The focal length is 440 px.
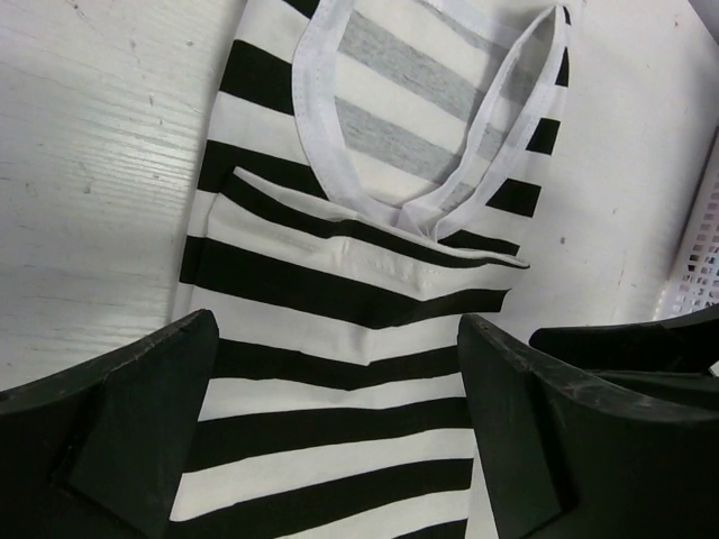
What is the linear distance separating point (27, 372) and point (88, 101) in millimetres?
102

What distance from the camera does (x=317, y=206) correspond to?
0.210m

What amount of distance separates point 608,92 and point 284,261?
0.283 m

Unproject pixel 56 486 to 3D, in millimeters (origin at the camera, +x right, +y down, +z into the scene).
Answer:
(-48, 35, 72)

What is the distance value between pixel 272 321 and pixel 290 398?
0.141 feet

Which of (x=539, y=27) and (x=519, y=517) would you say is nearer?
(x=519, y=517)

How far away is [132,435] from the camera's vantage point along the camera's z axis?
9.5 cm

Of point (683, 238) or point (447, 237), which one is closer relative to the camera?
point (447, 237)

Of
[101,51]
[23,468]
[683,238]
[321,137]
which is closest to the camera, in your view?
[23,468]

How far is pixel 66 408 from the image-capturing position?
74 millimetres

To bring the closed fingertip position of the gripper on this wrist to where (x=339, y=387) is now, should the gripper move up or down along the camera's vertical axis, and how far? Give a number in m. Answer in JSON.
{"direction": "down", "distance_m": 0.043}

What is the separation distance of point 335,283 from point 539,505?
0.145m

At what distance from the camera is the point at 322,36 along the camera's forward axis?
0.643ft

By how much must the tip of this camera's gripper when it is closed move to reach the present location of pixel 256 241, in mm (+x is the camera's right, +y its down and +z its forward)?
(-37, -31, 50)

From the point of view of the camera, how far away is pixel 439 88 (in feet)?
0.782

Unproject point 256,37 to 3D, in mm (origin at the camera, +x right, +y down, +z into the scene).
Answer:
(-39, -97, 180)

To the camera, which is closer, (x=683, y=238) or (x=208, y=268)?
(x=208, y=268)

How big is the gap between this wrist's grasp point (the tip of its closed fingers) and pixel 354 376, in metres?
0.091

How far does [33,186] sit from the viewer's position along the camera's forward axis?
152mm

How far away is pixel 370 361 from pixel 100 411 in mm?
163

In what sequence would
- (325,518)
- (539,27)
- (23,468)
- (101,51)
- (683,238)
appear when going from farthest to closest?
(683,238), (539,27), (325,518), (101,51), (23,468)

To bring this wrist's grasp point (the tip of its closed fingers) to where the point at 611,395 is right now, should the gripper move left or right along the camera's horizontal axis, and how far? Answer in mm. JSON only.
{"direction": "right", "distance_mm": 53}

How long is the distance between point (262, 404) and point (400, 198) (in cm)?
12.9

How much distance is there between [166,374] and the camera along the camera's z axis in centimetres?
11.3

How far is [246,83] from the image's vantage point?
181 millimetres

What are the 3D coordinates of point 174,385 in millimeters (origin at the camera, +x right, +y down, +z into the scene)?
(-47, 30, 118)

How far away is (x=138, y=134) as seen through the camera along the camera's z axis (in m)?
0.166
